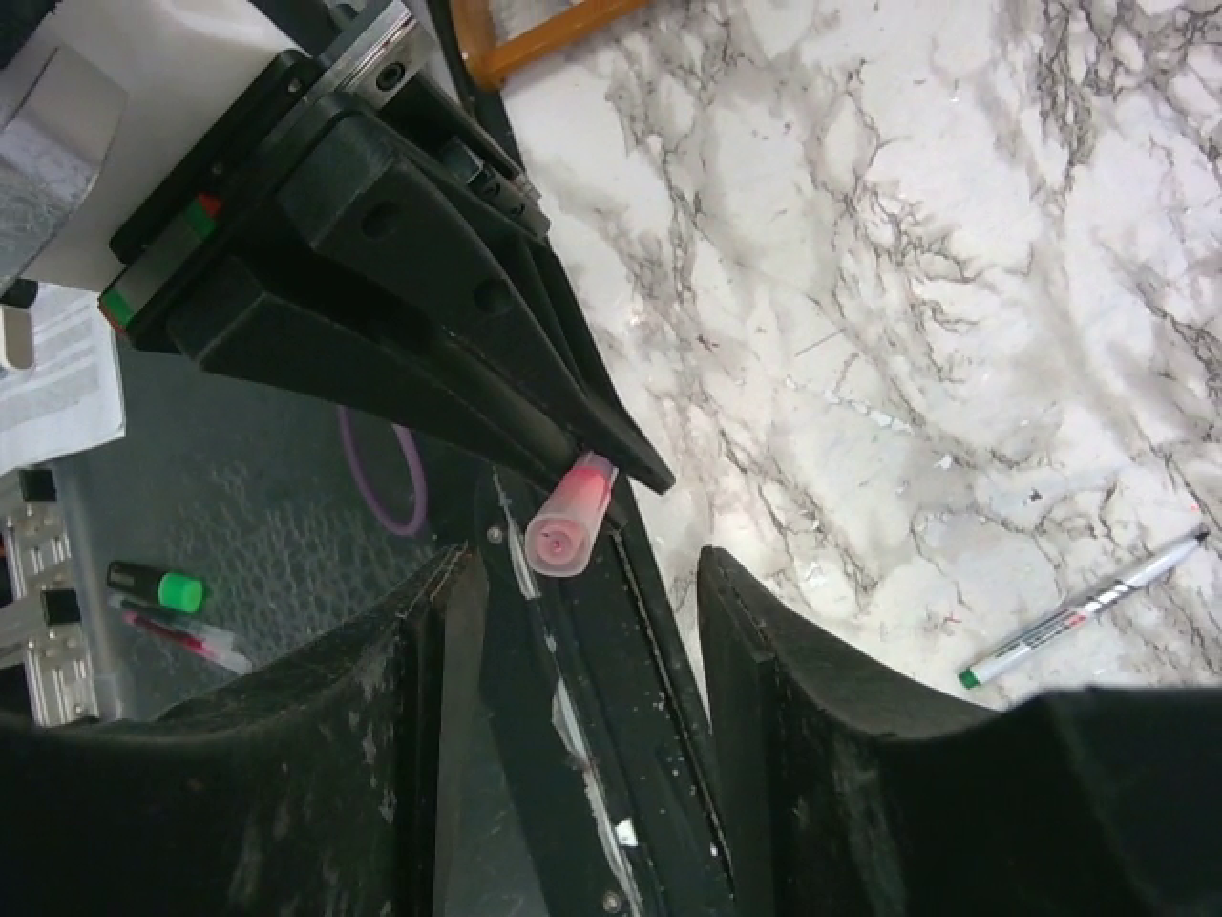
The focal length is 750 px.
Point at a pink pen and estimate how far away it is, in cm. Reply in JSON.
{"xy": [562, 533], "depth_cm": 14.9}
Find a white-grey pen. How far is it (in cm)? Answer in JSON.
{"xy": [1089, 606], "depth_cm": 37.0}
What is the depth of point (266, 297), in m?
0.13
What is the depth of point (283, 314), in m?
0.14
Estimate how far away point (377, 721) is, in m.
0.08
